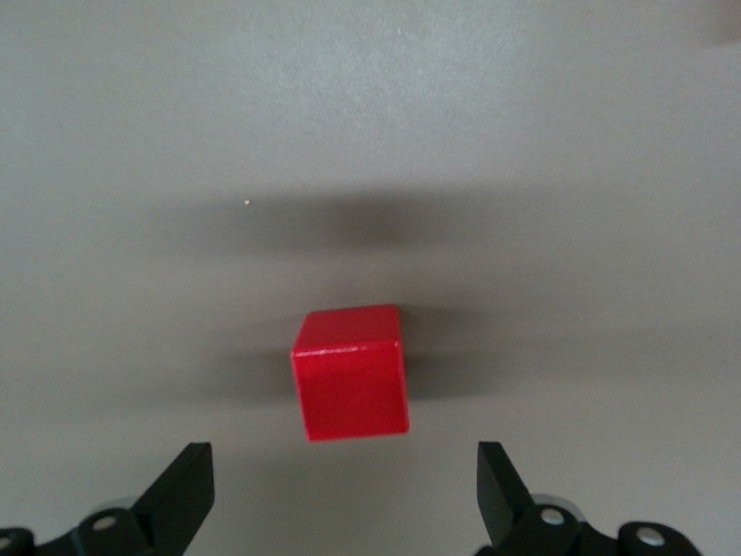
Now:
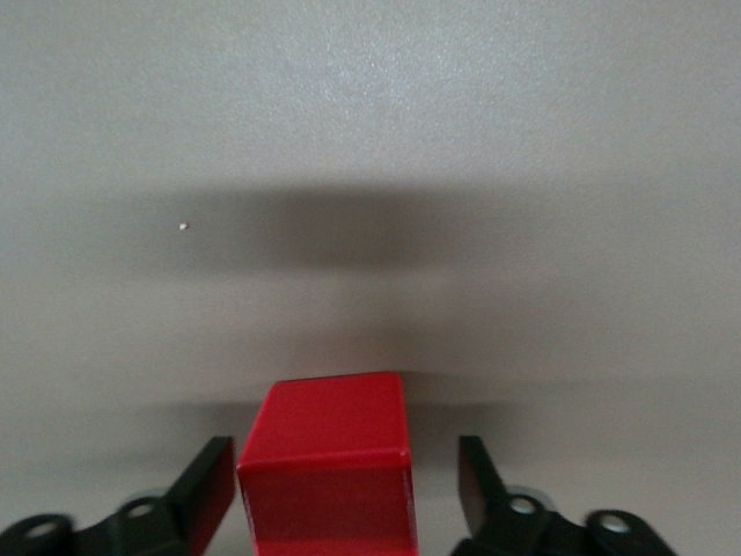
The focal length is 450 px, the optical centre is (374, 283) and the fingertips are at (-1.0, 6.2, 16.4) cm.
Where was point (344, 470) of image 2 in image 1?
[359, 356]
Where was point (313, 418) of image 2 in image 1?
[337, 330]
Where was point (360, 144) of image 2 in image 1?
[368, 144]
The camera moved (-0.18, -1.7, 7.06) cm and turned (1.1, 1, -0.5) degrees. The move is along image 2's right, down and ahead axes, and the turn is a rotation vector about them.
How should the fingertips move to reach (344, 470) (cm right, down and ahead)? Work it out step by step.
In image 1: (359, 356)
Lens distortion: small
With the camera's turn undone = (359, 356) rotated by (-1.1, -1, 0.5) degrees = (350, 365)
Parallax in y = 365 - 470 = -105 px
Pixels from centre = 365 - 283 = 82 px
Depth = (focal length * move down - pixels from centre * move ahead) / parallax = (450 * (-1.7) - 82 * 7.06) / (-105) = (-765 - 578.92) / (-105) = -1343.92 / (-105) = 12.8 cm
Right of the camera = (x - centre x) * depth / focal length = (344 - 374) * 12.8 / 450 = -0.9 cm
Down from the camera = (y - centre y) * depth / focal length = (470 - 283) * 12.8 / 450 = 5.3 cm
From the fingertips = (right, down, depth) - fingertips = (-0.9, 5.3, 12.8) - (-1.0, 6.2, 16.4) = (0.1, -0.9, -3.6) cm
Between the fingers? maybe
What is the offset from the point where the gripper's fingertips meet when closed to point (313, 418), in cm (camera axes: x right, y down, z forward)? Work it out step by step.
In image 1: (337, 330)
Lens distortion: small
With the camera's turn undone = (337, 330) rotated by (-1.1, -1, 0.5) degrees = (329, 338)
Parallax in y = 338 - 418 = -80 px
Pixels from centre = 338 - 283 = 55 px
Depth = (focal length * move down - pixels from centre * move ahead) / parallax = (450 * (-1.7) - 55 * 7.06) / (-80) = (-765 - 388.3) / (-80) = -1153.3 / (-80) = 14.4 cm
Right of the camera = (x - centre x) * depth / focal length = (313 - 374) * 14.4 / 450 = -2.0 cm
Down from the camera = (y - centre y) * depth / focal length = (418 - 283) * 14.4 / 450 = 4.3 cm
From the fingertips = (right, down, depth) - fingertips = (-2.0, 4.3, 14.4) - (-1.0, 6.2, 16.4) = (-1.0, -1.9, -2.0) cm
Between the fingers? no
